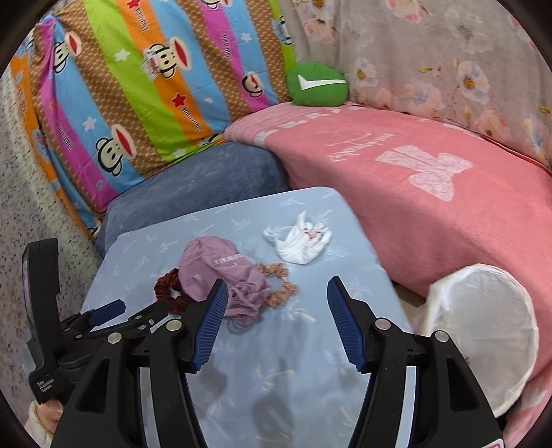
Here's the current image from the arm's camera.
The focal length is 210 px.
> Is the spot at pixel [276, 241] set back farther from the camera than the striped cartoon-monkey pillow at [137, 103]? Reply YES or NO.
NO
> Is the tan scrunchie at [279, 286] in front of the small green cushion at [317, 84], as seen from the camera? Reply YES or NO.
YES
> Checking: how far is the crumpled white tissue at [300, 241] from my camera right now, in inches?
14.0 in
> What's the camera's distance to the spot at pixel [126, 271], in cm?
41.3 cm
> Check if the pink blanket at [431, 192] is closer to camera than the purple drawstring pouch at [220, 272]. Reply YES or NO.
NO
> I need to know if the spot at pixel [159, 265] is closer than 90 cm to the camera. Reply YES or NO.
YES
